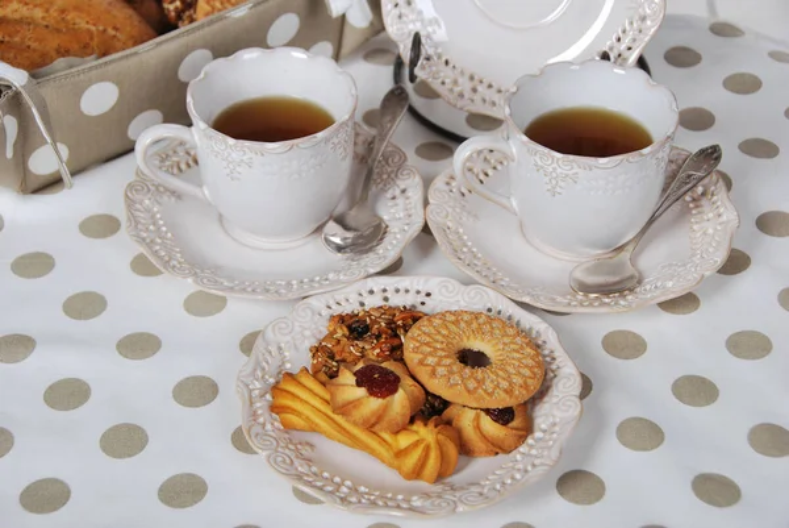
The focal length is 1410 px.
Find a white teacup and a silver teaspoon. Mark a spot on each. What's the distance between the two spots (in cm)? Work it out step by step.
White teacup: pixel (577, 182), depth: about 66.4 cm
Silver teaspoon: pixel (362, 213), depth: about 72.4 cm
Difference across the image: about 10.4 cm
Depth difference = 72.4 - 66.4 = 6.0 cm
Straight-line distance = sqrt(difference across the image^2 + depth difference^2) = sqrt(10.4^2 + 6.0^2) = 12.0 cm
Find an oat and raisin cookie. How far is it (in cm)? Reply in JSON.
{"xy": [362, 339], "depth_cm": 63.6}
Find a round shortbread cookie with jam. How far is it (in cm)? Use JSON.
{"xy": [474, 360], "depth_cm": 62.9}
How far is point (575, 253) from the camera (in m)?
0.70
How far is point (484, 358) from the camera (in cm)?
62.9
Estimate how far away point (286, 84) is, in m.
0.73
